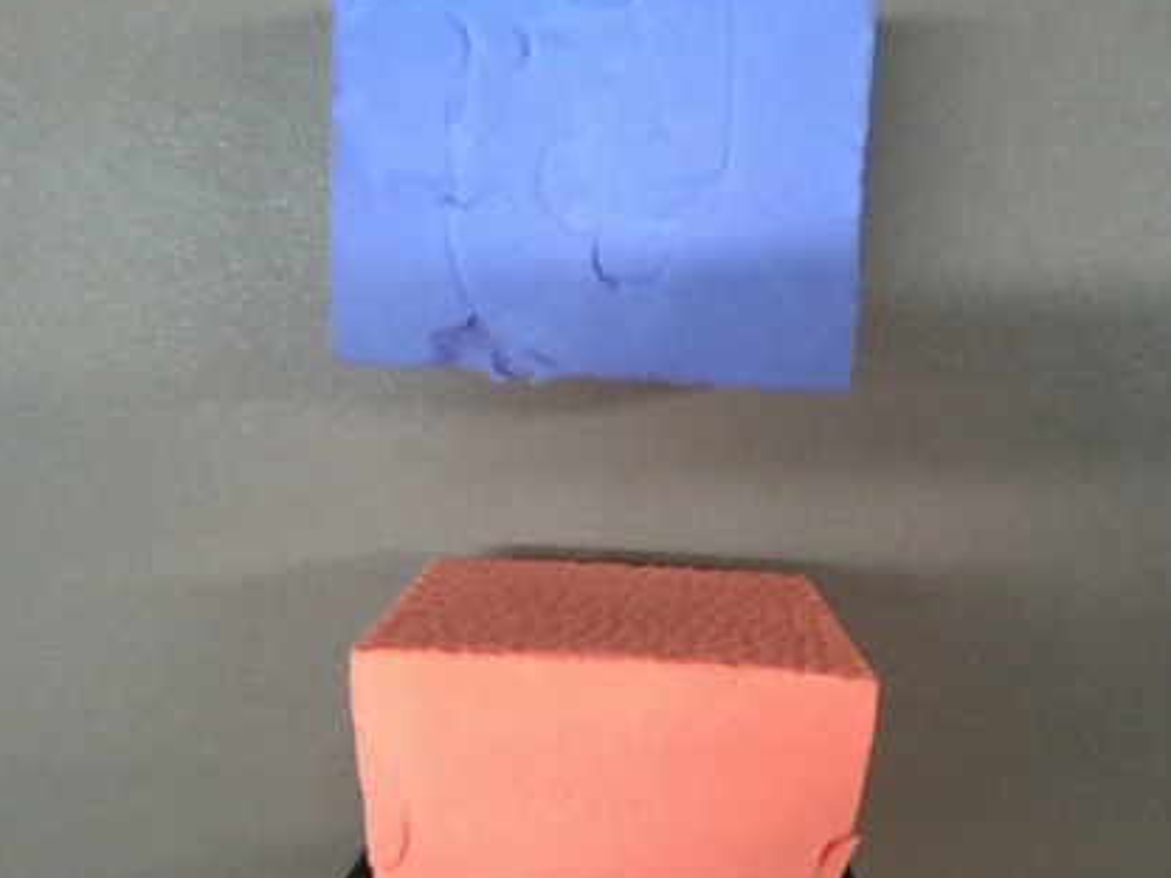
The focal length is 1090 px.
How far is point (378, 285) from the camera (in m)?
0.127
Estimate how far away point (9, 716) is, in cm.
19.8
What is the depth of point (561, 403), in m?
0.188
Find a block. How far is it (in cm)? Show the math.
Location: (603, 49)
Endpoints: (337, 103), (866, 125)
Size in the image = sqrt((866 - 337)**2 + (125 - 103)**2) = 529 px
True size ~ 6.0 cm
Distance = focal length * true size / size in the image = 1090 * 6.0 / 529 = 12.4 cm
